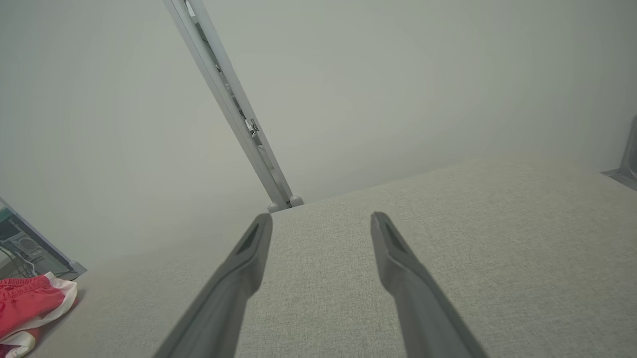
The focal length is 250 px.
**Question:** Point (569, 304) nearer to the lens than point (196, 22)?
**Answer:** Yes

**Question:** Point (455, 237) nearer to the lens than point (103, 212)?
**Answer:** Yes

**Question:** Point (429, 101) nearer to the lens than point (588, 229)?
**Answer:** No

**Question:** what is distance between point (322, 282) and point (569, 304)
**Answer:** 8.7 inches

**Question:** what's the real distance point (455, 237) to point (588, 229)
**Answer:** 5.0 inches

**Question:** I want to know how far point (196, 22) is from point (103, 212).
**Answer:** 28.7 inches

